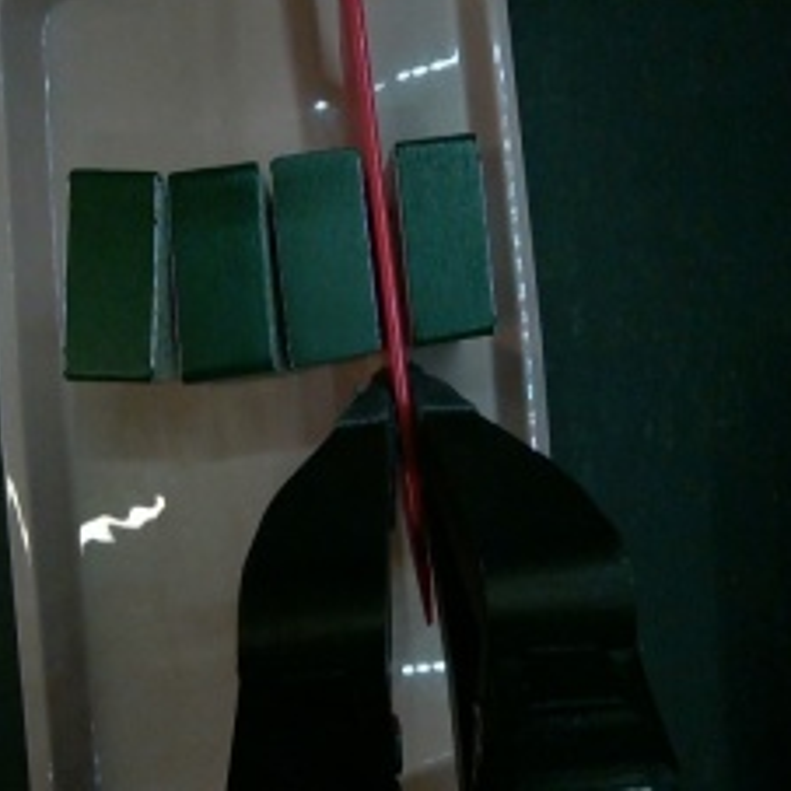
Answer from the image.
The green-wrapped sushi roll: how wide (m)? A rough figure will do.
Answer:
0.02 m
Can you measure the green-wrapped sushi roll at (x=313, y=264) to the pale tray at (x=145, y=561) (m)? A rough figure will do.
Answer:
0.08 m
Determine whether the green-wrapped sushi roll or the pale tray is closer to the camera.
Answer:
The green-wrapped sushi roll
